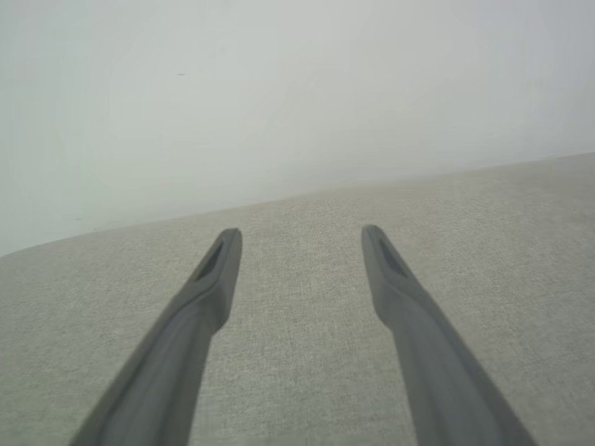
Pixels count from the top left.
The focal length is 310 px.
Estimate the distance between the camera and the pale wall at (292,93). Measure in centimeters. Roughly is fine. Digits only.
51
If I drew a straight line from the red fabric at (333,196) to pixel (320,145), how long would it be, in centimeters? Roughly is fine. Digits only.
no red fabric visible
